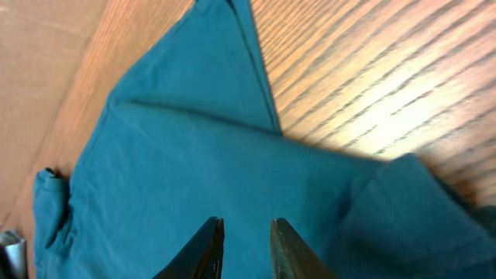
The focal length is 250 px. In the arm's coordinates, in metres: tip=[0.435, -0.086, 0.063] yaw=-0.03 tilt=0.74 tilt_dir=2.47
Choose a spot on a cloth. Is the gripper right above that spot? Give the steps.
Cloth: at (188, 159)
Where the gripper would land: (311, 197)
Offset right in the picture ≈ -0.114 m
Offset up in the picture ≈ 0.015 m
Picture right, in the arm's axes = (cos(yaw), sin(yaw)) = (cos(-0.03), sin(-0.03)) = (1.000, -0.030)
Picture up, in the arm's axes = (-sin(yaw), cos(yaw)) = (0.030, 1.000)
Move = offset right · picture right + offset up · picture up = -0.114 · (1.000, -0.030) + 0.015 · (0.030, 1.000) = (-0.114, 0.018) m
New position = tip + move = (0.435, -0.086) + (-0.114, 0.018) = (0.321, -0.068) m
Distance to move = √((-0.114)² + 0.018²) = 0.115 m
Lined up (within 0.02 m)? 0.115 ≥ 0.02, so no
